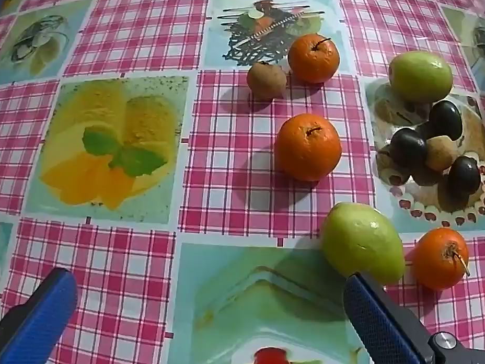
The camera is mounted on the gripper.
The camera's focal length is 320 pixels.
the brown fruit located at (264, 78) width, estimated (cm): 2.7
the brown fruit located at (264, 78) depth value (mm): 201
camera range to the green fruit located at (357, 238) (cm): 14.4
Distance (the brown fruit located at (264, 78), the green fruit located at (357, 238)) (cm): 11.7
